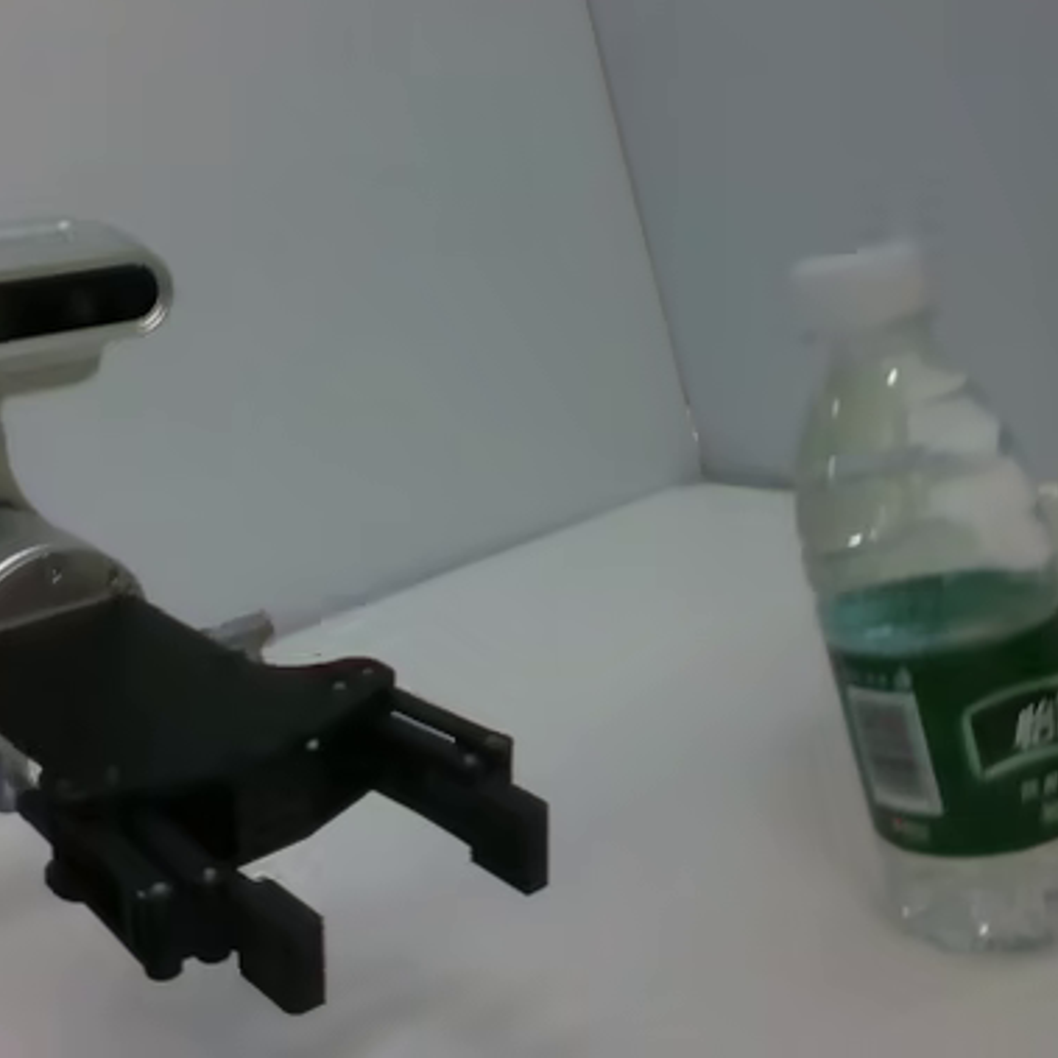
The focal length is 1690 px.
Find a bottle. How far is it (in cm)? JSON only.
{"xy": [956, 682], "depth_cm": 40.4}
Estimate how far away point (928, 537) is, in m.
0.41
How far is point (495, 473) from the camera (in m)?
0.96
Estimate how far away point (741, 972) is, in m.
0.45
